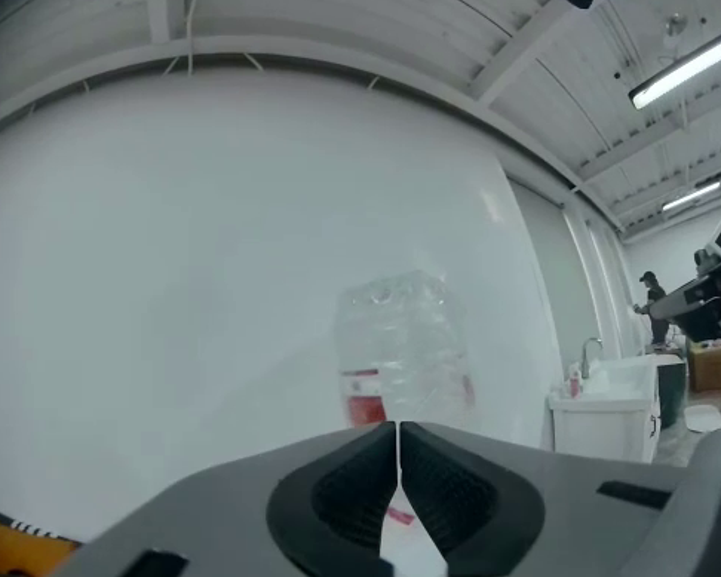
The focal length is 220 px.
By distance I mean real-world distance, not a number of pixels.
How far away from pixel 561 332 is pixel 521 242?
0.69m

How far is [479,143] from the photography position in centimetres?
125.6

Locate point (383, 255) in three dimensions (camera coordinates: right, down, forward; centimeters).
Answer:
(7.4, -10.8, 73.1)

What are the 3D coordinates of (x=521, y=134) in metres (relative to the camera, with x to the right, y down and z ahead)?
(1.109, -1.177, 1.220)

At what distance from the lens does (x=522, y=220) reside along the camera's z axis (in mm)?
1108

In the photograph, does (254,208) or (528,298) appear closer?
(254,208)

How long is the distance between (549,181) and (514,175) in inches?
16.67

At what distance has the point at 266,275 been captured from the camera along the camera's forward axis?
0.60m

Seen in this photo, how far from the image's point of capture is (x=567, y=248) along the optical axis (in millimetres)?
1463

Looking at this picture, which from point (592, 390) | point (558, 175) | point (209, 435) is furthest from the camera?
point (558, 175)

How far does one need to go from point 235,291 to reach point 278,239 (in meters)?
0.19

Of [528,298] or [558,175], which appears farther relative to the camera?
[558,175]

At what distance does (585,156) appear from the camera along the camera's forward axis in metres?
1.37

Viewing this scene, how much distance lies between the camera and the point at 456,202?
0.94m

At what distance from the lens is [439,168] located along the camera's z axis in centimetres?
99.3

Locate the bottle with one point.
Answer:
(402, 358)

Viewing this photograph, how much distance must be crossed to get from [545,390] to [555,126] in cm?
202.2

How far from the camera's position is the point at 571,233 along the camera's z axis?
1599 millimetres
